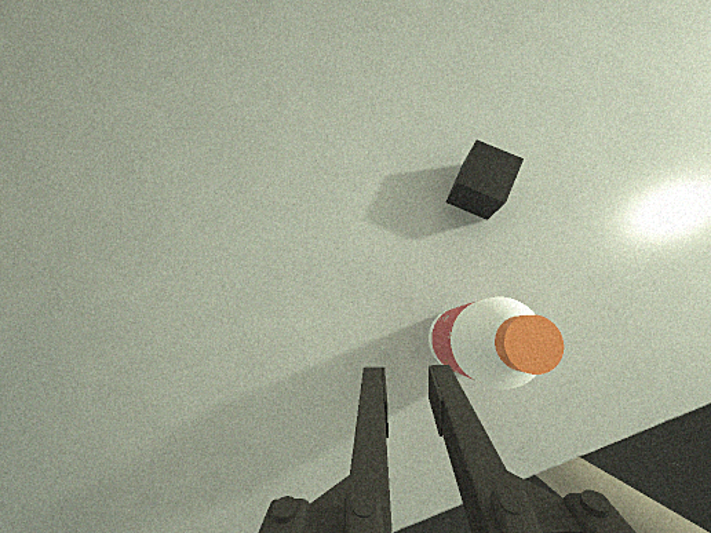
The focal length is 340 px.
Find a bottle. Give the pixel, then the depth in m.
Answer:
[496,342], 0.177 m

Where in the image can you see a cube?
(484, 179)

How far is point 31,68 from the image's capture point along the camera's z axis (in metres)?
0.370

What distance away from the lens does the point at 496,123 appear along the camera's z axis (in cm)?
34.0

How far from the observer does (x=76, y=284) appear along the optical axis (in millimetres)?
322

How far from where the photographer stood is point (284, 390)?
29.7 cm

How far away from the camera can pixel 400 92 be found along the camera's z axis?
0.350m

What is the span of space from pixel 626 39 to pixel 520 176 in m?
0.195

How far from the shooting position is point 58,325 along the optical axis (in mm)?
315

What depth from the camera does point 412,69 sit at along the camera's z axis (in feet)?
1.164

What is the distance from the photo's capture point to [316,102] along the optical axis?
0.351 metres

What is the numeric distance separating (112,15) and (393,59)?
1.002 feet

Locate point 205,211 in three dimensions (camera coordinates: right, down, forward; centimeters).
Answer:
(-14.3, -5.3, 33.2)

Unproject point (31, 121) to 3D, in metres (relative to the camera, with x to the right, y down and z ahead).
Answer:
(-0.328, -0.146, 0.357)

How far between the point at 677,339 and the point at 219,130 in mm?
475
